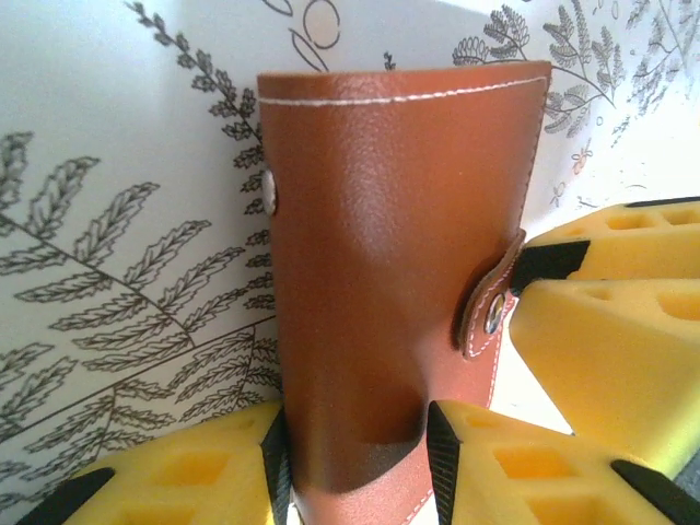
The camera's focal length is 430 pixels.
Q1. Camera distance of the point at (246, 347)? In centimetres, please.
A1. Somewhere near 8.0 centimetres.

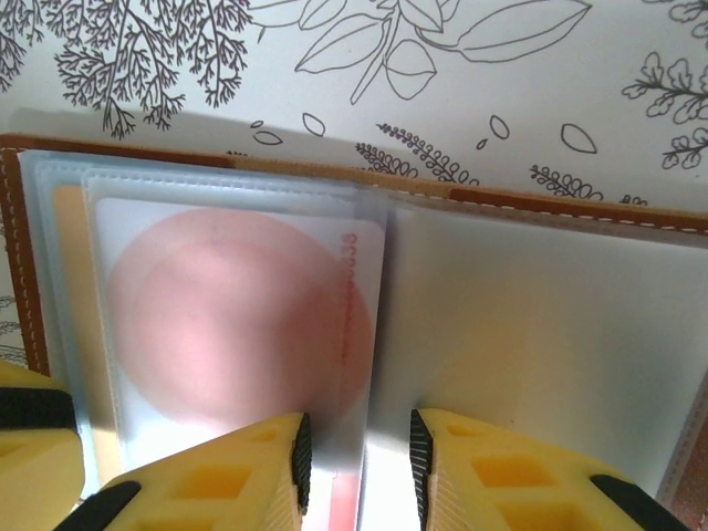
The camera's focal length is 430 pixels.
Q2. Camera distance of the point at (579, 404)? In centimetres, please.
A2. Somewhere near 8.5 centimetres.

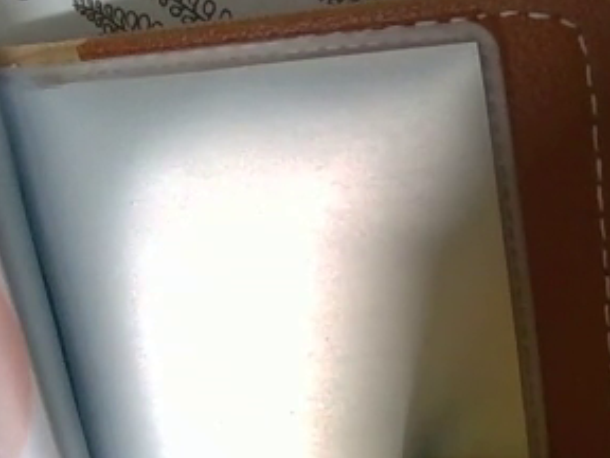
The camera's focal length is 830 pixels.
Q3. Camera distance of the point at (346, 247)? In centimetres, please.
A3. Somewhere near 8.5 centimetres.

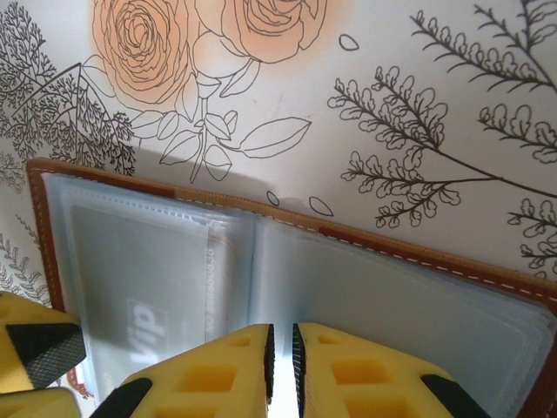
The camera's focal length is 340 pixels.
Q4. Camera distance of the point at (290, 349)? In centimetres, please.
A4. Somewhere near 9.5 centimetres.

